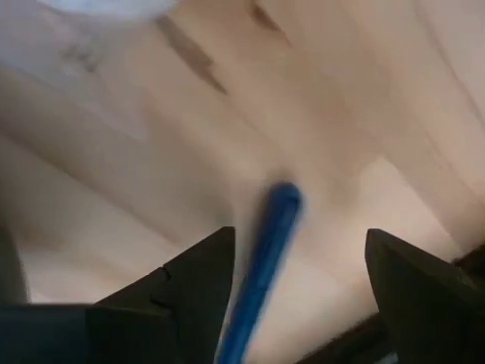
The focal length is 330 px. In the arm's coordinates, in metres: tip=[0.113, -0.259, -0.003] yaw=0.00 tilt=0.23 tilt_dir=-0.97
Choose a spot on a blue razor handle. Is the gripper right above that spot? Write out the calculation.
Blue razor handle: pixel (264, 265)
Spot straight below the gripper: (301, 219)
Gap right in the image ≈ -0.015 m
Gap up in the image ≈ -0.014 m
Image right, in the arm's axes = (cos(yaw), sin(yaw)) = (cos(0.00), sin(0.00)) = (1.000, 0.000)
Image up, in the arm's axes = (-sin(yaw), cos(yaw)) = (0.000, 1.000)
Move = gap right × image right + gap up × image up = -0.015 × (1.000, 0.000) + (-0.014) × (0.000, 1.000) = (-0.015, -0.014) m
New position = tip + move = (0.113, -0.259) + (-0.015, -0.014) = (0.098, -0.273) m
Distance to move = √((-0.015)² + (-0.014)²) = 0.021 m
Lined up (within 0.02 m)? 0.021 ≥ 0.02, so no
